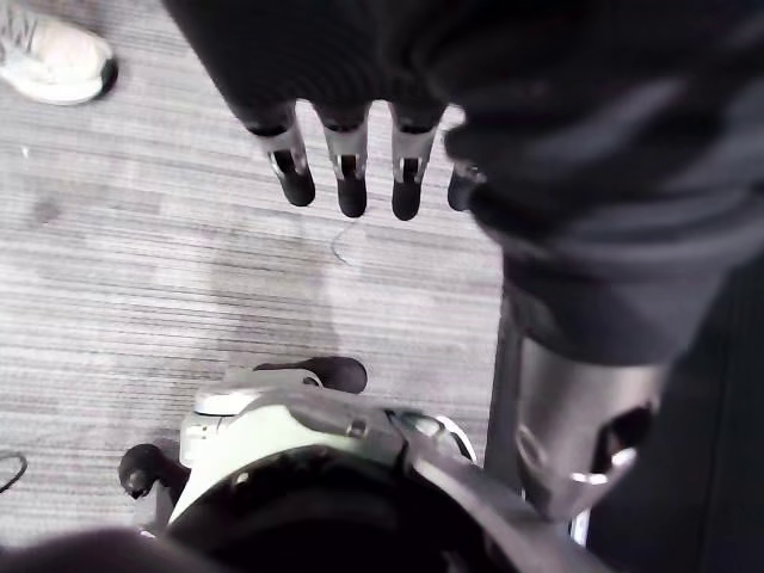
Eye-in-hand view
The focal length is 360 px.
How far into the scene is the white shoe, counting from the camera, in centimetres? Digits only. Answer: 51
